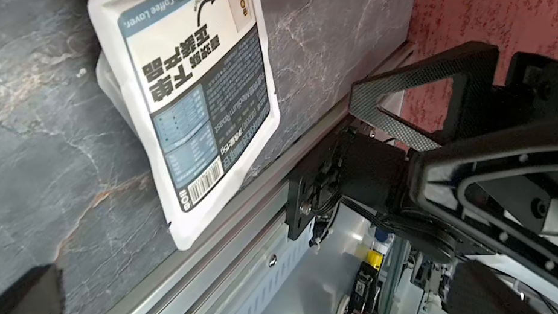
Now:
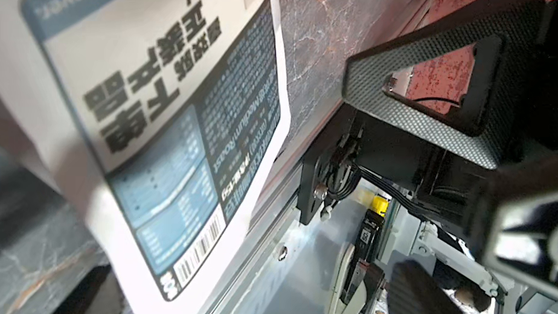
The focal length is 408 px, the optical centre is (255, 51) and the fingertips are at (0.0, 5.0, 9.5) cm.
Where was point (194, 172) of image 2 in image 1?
[201, 127]
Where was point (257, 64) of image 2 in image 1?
[247, 69]
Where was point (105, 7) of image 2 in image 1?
[154, 24]
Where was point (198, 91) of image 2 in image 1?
[204, 77]
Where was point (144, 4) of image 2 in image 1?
[173, 24]
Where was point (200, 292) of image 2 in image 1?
[205, 217]
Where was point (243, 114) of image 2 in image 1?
[236, 100]
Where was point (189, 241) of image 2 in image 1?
[198, 172]
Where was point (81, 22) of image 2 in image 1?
[143, 30]
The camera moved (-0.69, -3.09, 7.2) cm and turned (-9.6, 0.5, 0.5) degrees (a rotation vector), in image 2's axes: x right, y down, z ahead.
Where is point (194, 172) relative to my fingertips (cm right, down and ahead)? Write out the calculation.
In image 1: (201, 127)
Lens distortion: small
Without the rotation = (201, 127) rotated by (9.6, -0.5, -0.5) degrees = (199, 58)
Parallax in y = 58 − 172 = -114 px
Pixels from centre = 58 − 51 = 7 px
Depth = (focal length × move down − pixels from centre × move ahead) / parallax = (408 × (-3.09) − 7 × 7.2) / (-114) = (-1260.72 − 50.4) / (-114) = -1311.12 / (-114) = 11.5 cm
Right of the camera ≈ -1.7 cm
Down from the camera ≈ 3.2 cm
From the fingertips = (right, down, depth) − fingertips = (-1.7, 3.2, 11.5) − (0.0, 5.0, 9.5) = (-1.7, -1.8, 2.0) cm
Between the fingers? no
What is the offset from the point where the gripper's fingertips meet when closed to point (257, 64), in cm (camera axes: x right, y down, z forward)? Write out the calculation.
In image 1: (247, 69)
Lens distortion: small
Without the rotation = (247, 69) rotated by (9.6, -0.5, -0.5) degrees = (243, 0)
Parallax in y = 0 − 64 = -64 px
Pixels from centre = 0 − 51 = -51 px
Depth = (focal length × move down − pixels from centre × move ahead) / parallax = (408 × (-3.09) − (-51) × 7.2) / (-64) = (-1260.72 − (-367.2)) / (-64) = -893.52 / (-64) = 14.0 cm
Right of the camera = (x − centre x) × depth / focal length = (257 − 255) × 14.0 / 408 = 0.1 cm
Down from the camera = (y − centre y) × depth / focal length = (64 − 51) × 14.0 / 408 = 0.4 cm
From the fingertips = (right, down, depth) − fingertips = (0.1, 0.4, 14.0) − (0.0, 5.0, 9.5) = (0.1, -4.6, 4.5) cm
Between the fingers? no
